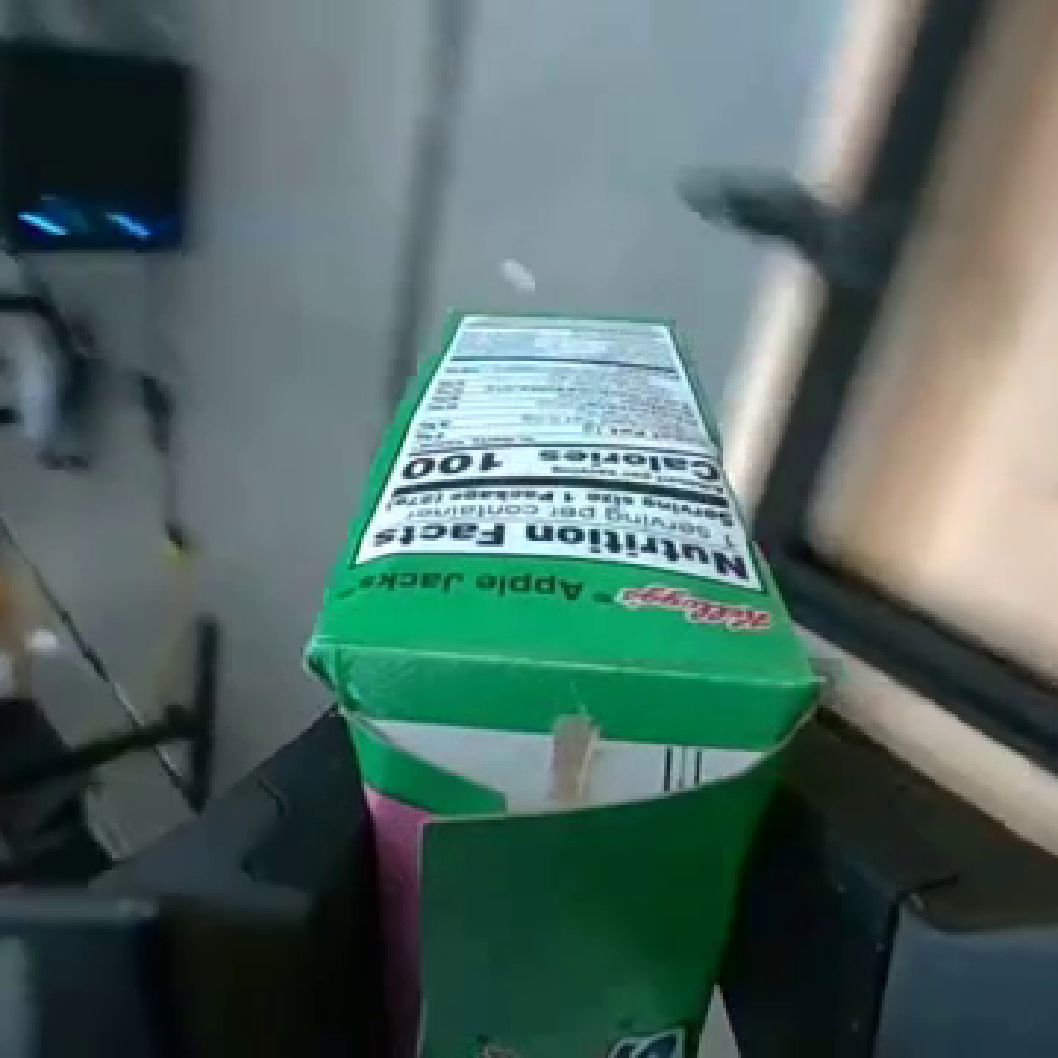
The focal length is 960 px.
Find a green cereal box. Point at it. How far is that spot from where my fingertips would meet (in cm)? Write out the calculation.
Where the fingertips would meet: pixel (559, 703), depth ≈ 11.0 cm
Green cereal box: pixel (559, 662), depth ≈ 6.4 cm
Ahead = object depth − fingertip depth = 6.4 − 11.0 = -4.6 cm
Right of the fingertips ≈ -0.4 cm
Down from the fingertips ≈ -1.1 cm
Straight-line distance = √(ahead² + right² + down²) = √((-4.6)² + (-0.4)² + (-1.1)²) = 4.7 cm
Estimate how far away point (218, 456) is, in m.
2.599
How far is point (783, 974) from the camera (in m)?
0.075
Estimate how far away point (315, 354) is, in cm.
216.7
